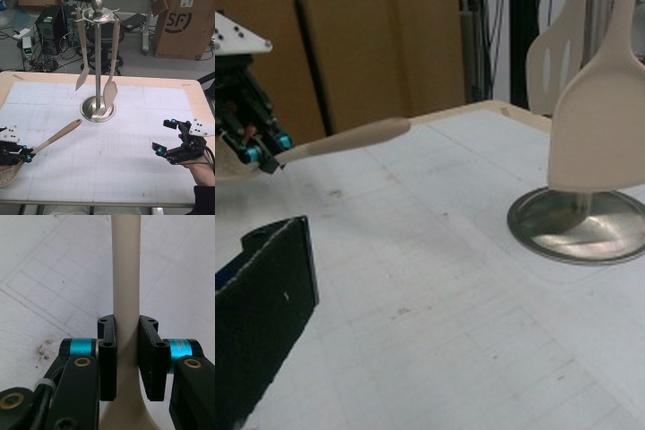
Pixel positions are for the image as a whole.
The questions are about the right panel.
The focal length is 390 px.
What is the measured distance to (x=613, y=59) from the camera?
0.874ft

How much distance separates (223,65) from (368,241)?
0.215m

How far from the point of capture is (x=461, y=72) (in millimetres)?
2094

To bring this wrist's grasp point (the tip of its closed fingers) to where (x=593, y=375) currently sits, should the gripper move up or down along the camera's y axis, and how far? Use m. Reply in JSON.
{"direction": "down", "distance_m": 0.096}

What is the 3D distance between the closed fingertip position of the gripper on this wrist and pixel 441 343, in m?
0.189

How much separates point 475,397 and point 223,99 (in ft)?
1.247

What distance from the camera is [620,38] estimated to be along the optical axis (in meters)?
0.259

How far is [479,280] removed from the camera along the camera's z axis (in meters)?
0.332

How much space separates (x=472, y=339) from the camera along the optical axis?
0.913 feet

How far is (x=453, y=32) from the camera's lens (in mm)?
1983

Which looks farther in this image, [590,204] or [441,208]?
[441,208]

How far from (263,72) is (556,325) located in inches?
73.25

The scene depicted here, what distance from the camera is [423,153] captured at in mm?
587

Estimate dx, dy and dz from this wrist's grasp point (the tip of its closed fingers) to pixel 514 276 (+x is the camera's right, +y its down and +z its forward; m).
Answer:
(0.056, 0.047, 0.219)

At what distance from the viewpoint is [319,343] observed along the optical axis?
0.964 feet

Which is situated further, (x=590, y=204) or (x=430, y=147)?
(x=430, y=147)

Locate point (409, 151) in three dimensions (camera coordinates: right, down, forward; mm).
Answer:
(-30, -97, 597)

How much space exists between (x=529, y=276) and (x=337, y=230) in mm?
213

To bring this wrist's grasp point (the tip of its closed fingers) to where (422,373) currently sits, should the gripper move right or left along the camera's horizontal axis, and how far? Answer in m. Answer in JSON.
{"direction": "left", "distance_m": 0.022}

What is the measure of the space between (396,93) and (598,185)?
5.952 ft

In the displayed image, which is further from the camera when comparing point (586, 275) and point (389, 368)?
point (586, 275)

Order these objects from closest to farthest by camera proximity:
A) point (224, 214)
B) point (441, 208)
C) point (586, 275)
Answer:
point (586, 275)
point (441, 208)
point (224, 214)

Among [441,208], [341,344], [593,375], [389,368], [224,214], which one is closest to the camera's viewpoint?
[593,375]

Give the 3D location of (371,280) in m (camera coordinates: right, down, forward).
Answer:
(-0.051, 0.058, 0.349)

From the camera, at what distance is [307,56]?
1.844 m

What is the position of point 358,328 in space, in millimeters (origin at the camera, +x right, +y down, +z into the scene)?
(-53, 87, 301)

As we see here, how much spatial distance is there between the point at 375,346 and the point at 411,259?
103 mm
